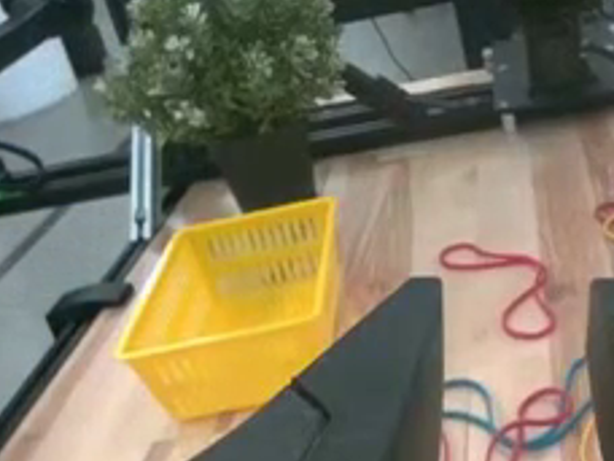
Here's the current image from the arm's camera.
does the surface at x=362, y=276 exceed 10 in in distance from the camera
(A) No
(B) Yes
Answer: (B)
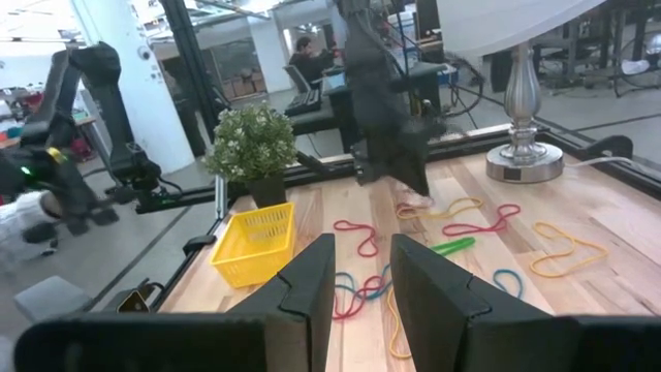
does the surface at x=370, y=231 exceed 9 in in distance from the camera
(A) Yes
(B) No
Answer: (A)
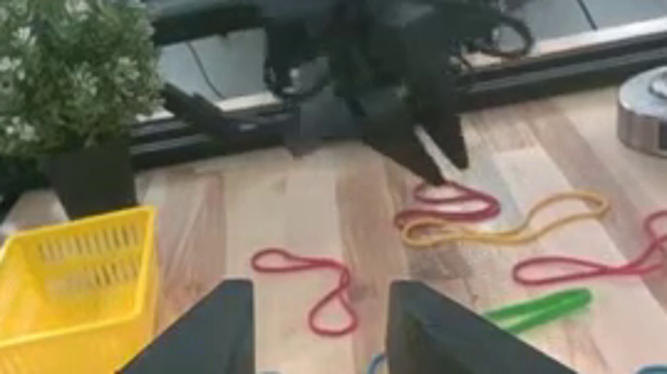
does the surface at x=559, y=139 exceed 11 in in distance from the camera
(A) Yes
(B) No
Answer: (A)
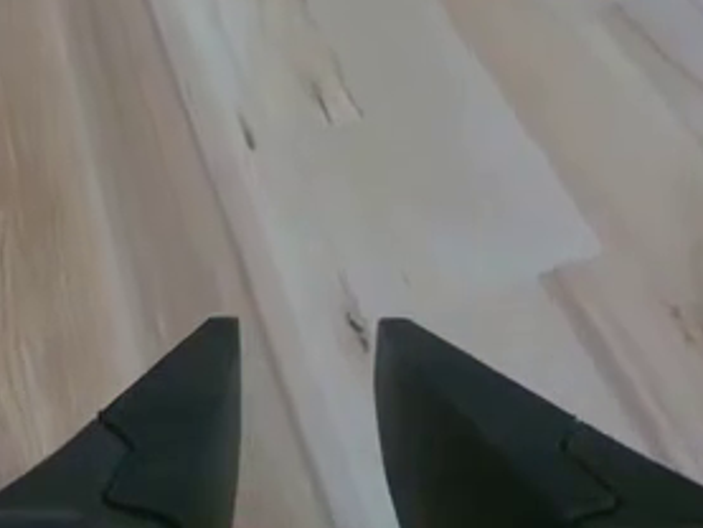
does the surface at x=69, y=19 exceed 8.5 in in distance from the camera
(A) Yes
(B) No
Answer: (A)
